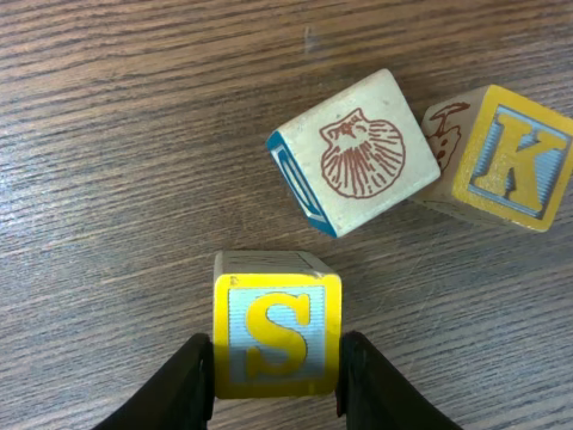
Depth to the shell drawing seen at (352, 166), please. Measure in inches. about 3.6 inches
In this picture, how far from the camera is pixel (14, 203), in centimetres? about 10.8 centimetres
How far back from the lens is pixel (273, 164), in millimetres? about 118 millimetres
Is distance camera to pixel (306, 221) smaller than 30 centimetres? yep
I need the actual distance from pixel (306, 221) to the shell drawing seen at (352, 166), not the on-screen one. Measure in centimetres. about 3.4 centimetres
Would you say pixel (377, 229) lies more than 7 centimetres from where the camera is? yep
